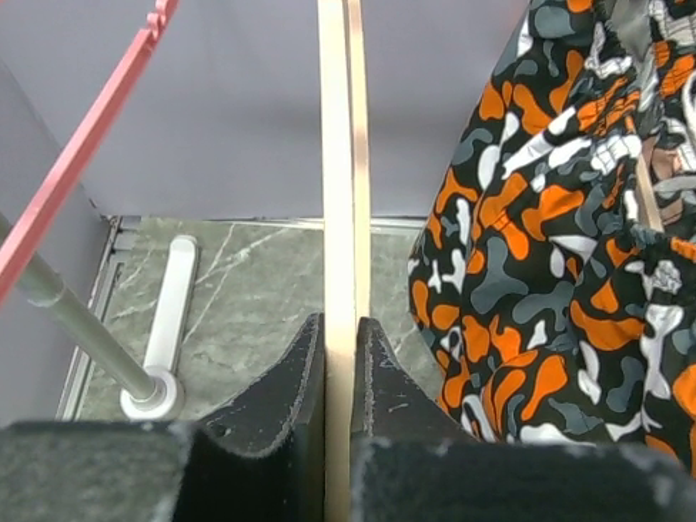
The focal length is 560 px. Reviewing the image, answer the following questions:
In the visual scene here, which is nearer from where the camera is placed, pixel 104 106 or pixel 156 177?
pixel 104 106

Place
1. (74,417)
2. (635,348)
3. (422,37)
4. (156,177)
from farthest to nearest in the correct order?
(156,177) > (74,417) > (422,37) > (635,348)

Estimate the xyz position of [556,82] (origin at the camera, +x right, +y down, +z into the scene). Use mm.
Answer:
(141, -121, 369)

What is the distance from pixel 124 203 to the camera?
68.4cm

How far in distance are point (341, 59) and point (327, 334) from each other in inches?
2.68

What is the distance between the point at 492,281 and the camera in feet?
1.254

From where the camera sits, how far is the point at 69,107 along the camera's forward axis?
1.788 ft

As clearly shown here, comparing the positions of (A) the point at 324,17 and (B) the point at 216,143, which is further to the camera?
(B) the point at 216,143

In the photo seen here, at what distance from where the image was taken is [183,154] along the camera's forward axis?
0.604 m

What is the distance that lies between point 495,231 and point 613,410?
0.141 meters

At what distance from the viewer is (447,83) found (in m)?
0.495

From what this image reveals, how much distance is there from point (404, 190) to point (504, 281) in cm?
28.7

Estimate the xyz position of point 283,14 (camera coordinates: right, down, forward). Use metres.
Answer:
(-0.051, -0.196, 0.445)

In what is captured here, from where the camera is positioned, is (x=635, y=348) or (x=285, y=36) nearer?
(x=635, y=348)

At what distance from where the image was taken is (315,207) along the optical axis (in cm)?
68.2

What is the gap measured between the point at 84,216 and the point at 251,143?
233mm

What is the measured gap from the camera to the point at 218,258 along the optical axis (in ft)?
2.202

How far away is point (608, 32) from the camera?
30.5 cm

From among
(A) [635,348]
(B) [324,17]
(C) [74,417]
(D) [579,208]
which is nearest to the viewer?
(B) [324,17]

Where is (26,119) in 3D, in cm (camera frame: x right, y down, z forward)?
(-30.2, -13.4, 53.4)

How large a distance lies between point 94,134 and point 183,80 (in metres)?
0.220

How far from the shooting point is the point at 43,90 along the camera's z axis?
1.721 ft

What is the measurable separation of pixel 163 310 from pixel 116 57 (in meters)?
0.264
